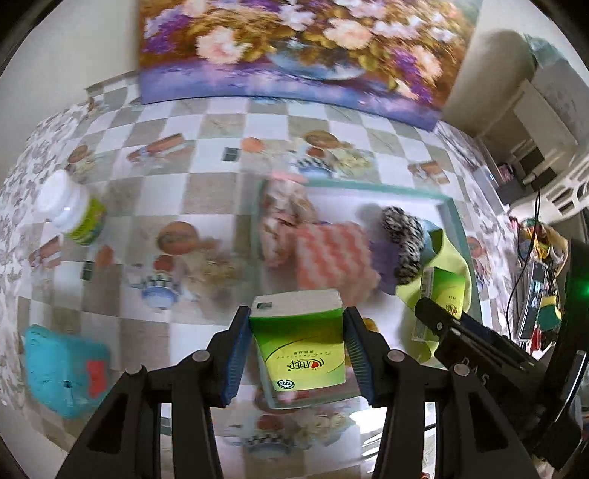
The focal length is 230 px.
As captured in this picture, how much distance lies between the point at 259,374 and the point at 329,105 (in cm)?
42.7

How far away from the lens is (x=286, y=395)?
17.1cm

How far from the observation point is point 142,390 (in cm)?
5.2

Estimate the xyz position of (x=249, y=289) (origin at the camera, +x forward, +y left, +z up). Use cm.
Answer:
(23.0, 4.6, -5.1)

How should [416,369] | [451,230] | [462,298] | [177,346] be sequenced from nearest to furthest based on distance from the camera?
1. [416,369]
2. [462,298]
3. [177,346]
4. [451,230]

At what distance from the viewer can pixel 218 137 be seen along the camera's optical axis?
299 millimetres

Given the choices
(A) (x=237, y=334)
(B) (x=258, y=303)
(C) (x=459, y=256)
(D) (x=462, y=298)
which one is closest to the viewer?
(A) (x=237, y=334)

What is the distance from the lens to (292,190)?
0.770 feet

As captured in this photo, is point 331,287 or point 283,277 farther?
point 283,277

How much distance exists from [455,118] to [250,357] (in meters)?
0.70

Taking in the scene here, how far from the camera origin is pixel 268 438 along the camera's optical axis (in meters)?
0.17

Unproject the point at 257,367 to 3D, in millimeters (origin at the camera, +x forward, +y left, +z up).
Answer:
(201, 37, -126)

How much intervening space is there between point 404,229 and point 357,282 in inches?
3.55

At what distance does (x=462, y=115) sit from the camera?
44.0 cm

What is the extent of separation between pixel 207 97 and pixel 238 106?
6.9 centimetres

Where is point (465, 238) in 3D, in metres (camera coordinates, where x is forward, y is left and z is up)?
(0.274, -0.253, 0.005)

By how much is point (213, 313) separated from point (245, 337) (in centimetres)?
13.2

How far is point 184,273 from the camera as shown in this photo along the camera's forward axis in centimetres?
22.4

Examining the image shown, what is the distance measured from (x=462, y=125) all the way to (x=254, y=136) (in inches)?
22.82

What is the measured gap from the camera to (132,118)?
0.973 ft

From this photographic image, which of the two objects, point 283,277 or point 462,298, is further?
point 283,277

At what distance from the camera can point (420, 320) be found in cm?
15.7

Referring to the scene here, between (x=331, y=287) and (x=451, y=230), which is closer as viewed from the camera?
(x=331, y=287)
